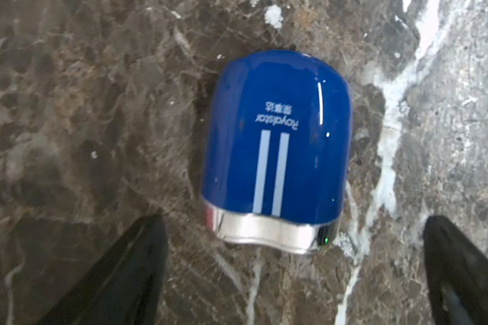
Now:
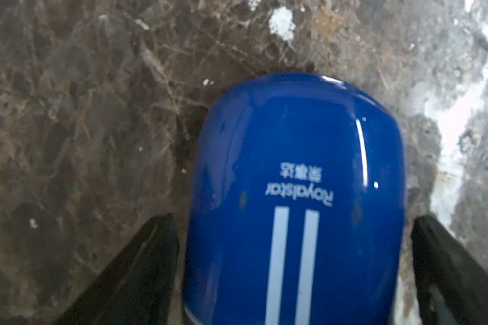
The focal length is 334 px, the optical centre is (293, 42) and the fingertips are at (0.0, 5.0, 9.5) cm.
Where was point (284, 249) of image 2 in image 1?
[266, 157]
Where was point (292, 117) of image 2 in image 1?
[275, 74]
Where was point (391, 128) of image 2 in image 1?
[342, 86]
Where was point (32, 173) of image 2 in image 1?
[95, 118]
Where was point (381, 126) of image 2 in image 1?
[335, 85]
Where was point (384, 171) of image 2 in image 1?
[334, 112]
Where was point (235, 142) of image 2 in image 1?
[237, 89]
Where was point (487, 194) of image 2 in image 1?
[418, 143]
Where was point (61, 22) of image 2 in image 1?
[120, 11]
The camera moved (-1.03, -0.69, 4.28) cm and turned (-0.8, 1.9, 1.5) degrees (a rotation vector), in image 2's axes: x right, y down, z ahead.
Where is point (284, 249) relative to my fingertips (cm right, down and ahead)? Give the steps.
Match in image 1: (266, 157)
Lens distortion: small
Corrected for the turn = (266, 157) rotated by (0.8, -1.9, -1.5) degrees = (258, 153)
Parallax in y = 153 - 249 = -96 px
Pixels from centre = 153 - 42 = 111 px
Depth = (focal length * move down - pixels from centre * move ahead) / parallax = (334 * (-0.69) - 111 * 4.28) / (-96) = (-230.46 - 475.08) / (-96) = -705.54 / (-96) = 7.3 cm
Right of the camera: about -0.2 cm
Down from the camera: about 4.3 cm
Offset = (right, down, depth) - fingertips = (-0.2, 4.3, 7.3) - (0.0, 5.0, 9.5) = (-0.2, -0.7, -2.2) cm
If I closed now, would that point be between the fingertips? maybe
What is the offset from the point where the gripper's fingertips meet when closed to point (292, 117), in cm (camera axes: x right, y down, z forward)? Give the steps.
Match in image 1: (275, 74)
Lens distortion: small
Corrected for the turn = (275, 74) rotated by (0.8, -1.9, -1.5) degrees = (265, 70)
Parallax in y = 70 - 117 = -47 px
Pixels from centre = 70 - 42 = 28 px
Depth = (focal length * move down - pixels from centre * move ahead) / parallax = (334 * (-0.69) - 28 * 4.28) / (-47) = (-230.46 - 119.84) / (-47) = -350.3 / (-47) = 7.5 cm
Right of the camera = (x - centre x) * depth / focal length = (292 - 293) * 7.5 / 334 = 0.0 cm
Down from the camera = (y - centre y) * depth / focal length = (117 - 42) * 7.5 / 334 = 1.7 cm
Offset = (right, down, depth) - fingertips = (0.0, 1.7, 7.5) - (0.0, 5.0, 9.5) = (0.0, -3.3, -2.0) cm
If I closed now, would that point be between the fingertips? no
